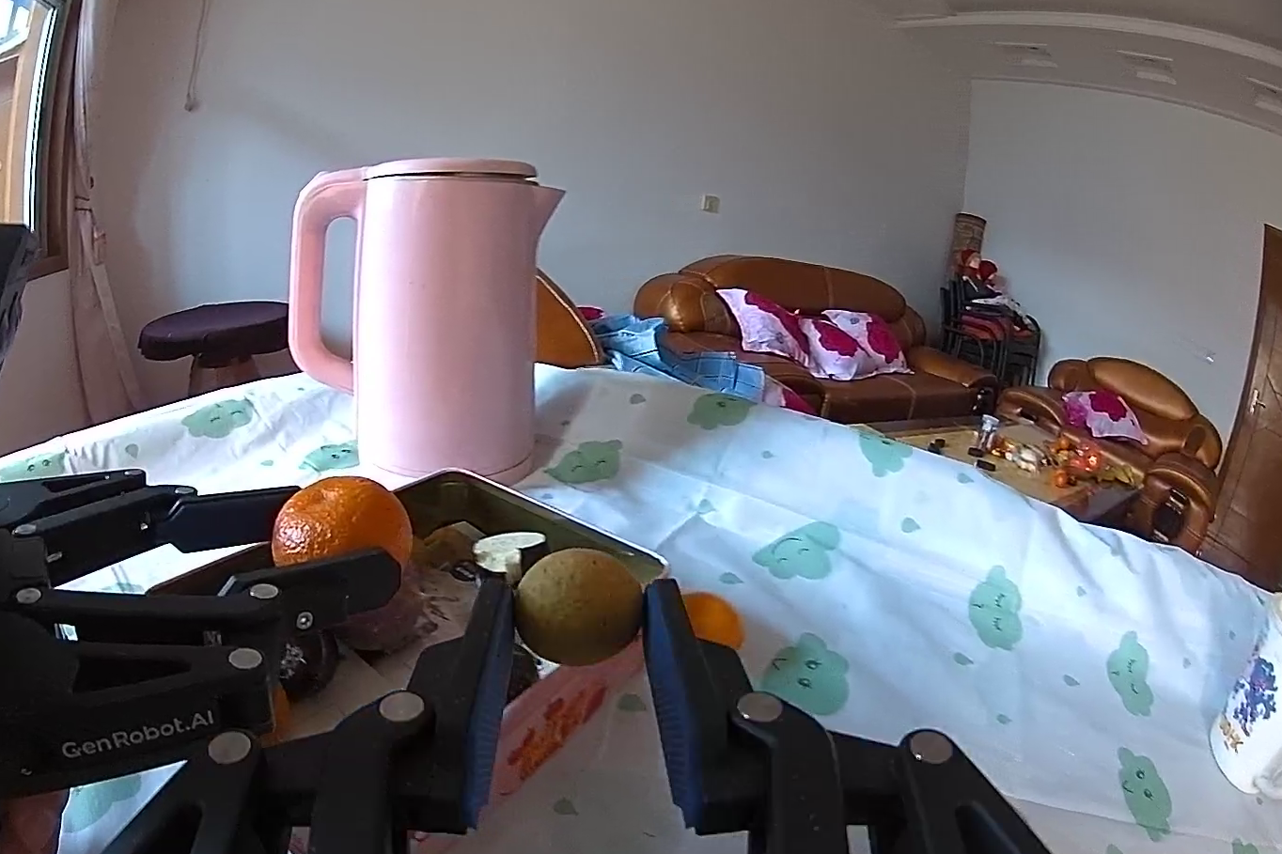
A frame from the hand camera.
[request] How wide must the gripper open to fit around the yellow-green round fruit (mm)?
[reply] About 26 mm.
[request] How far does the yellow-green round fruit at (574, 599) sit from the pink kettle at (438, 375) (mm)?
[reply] About 287 mm.
